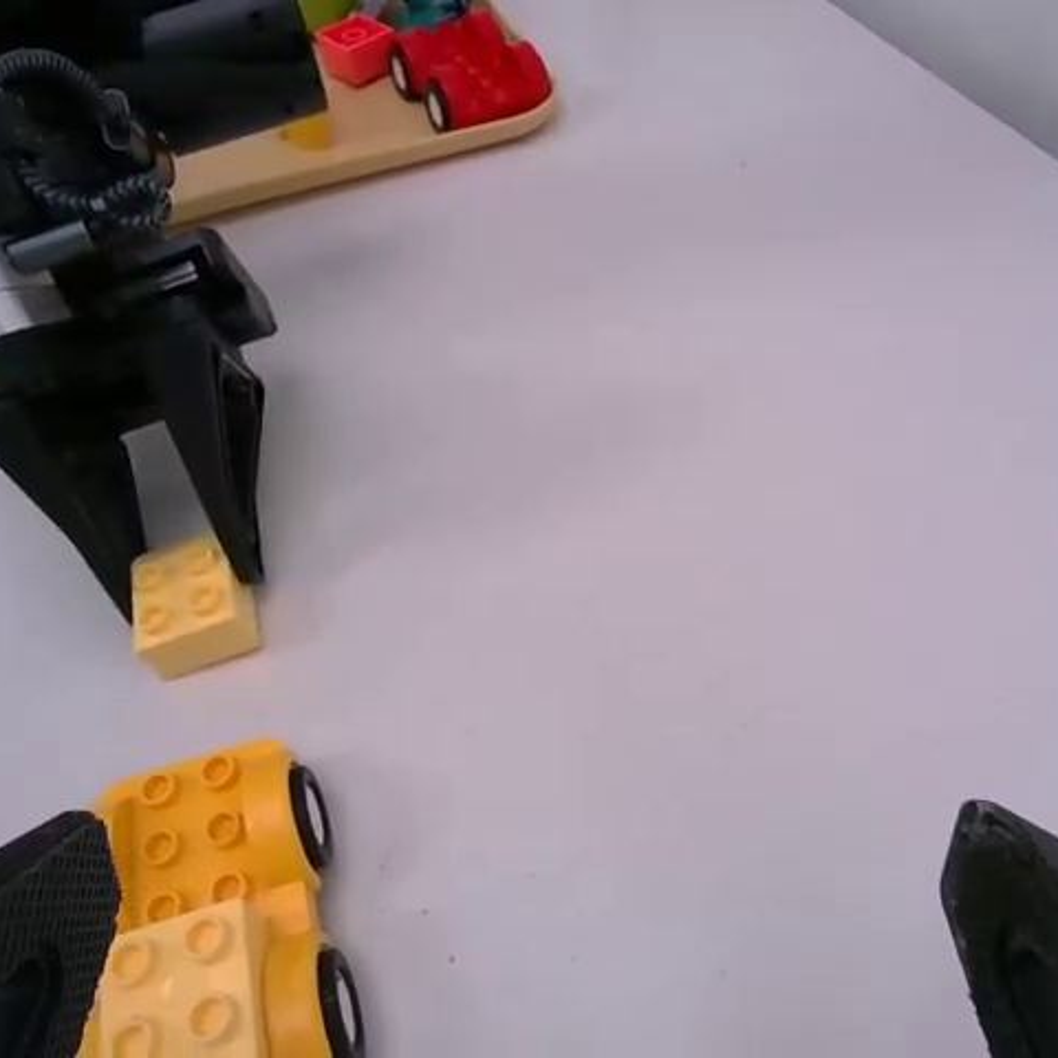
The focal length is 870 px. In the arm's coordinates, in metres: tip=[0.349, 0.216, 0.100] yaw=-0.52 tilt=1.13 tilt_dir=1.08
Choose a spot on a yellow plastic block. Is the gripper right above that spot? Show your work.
Yellow plastic block: pixel (192, 616)
Going straight down, the gripper lands at: (568, 1053)
Error right in the image ~ -0.110 m
Error up in the image ~ 0.114 m
Image right, in the arm's axes = (cos(yaw), sin(yaw)) = (cos(-0.52), sin(-0.52)) = (0.868, -0.497)
Image up, in the arm's axes = (-sin(yaw), cos(yaw)) = (0.497, 0.868)
Move = error right * image right + error up * image up = -0.110 * (0.868, -0.497) + 0.114 * (0.497, 0.868) = (-0.039, 0.154) m
New position = tip + move = (0.349, 0.216) + (-0.039, 0.154) = (0.310, 0.370) m
Length of the move = sqrt((-0.039)**2 + 0.154**2) = 0.159 m
Lined up (within 0.02 m)? 0.159 >= 0.02, so no
